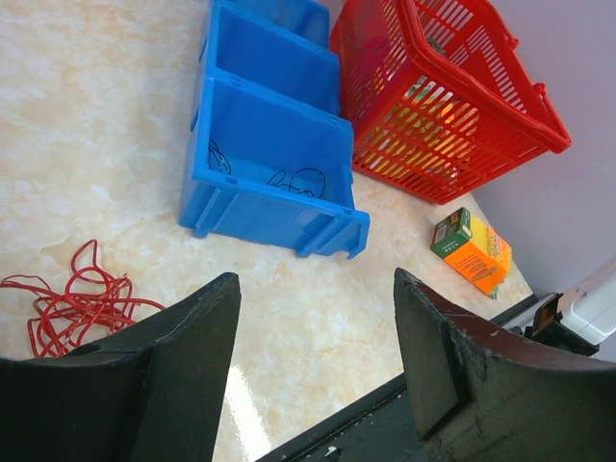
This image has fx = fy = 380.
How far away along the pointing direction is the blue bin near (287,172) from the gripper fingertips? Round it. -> 14 in
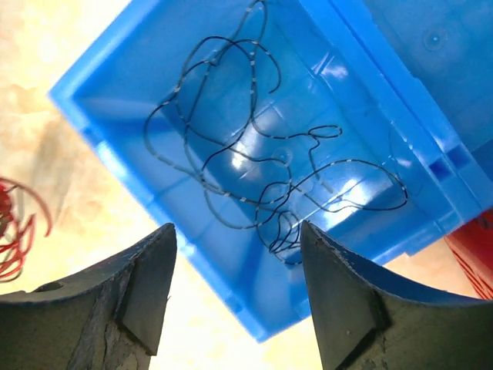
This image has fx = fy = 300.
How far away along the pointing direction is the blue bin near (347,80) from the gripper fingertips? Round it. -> 3 in
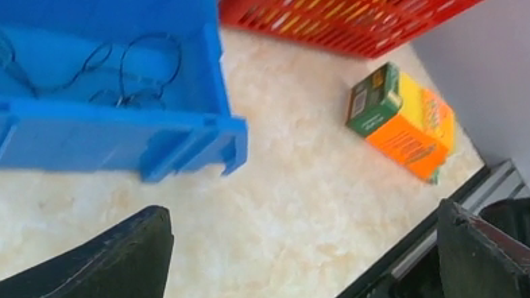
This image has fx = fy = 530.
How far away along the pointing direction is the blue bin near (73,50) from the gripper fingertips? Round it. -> 11 in
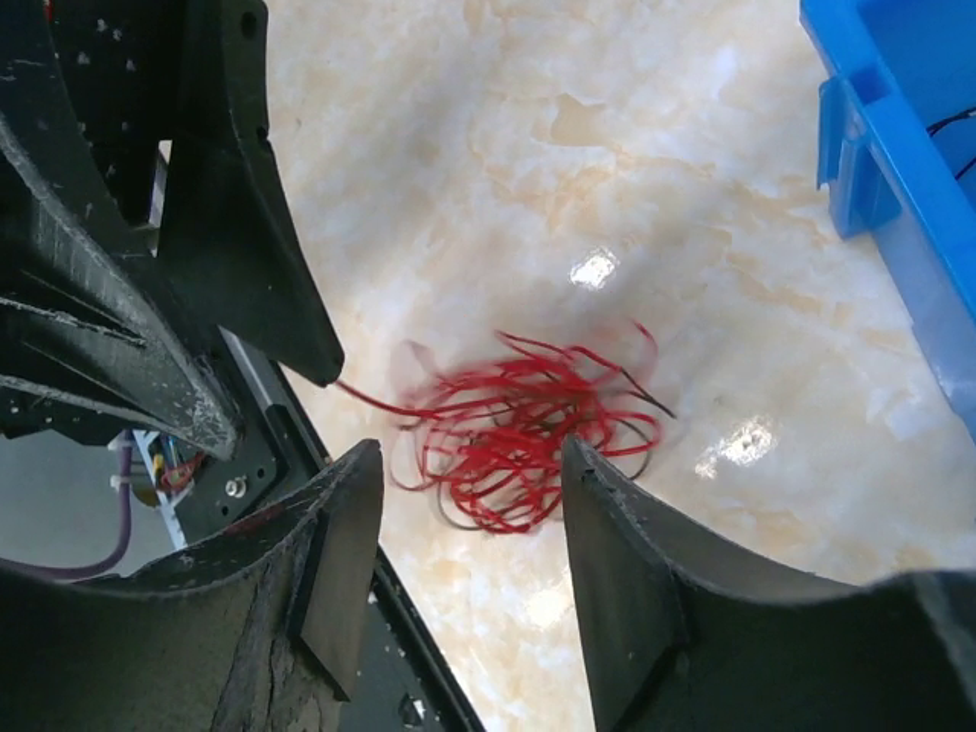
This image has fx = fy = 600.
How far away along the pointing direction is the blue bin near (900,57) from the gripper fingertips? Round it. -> 4 in
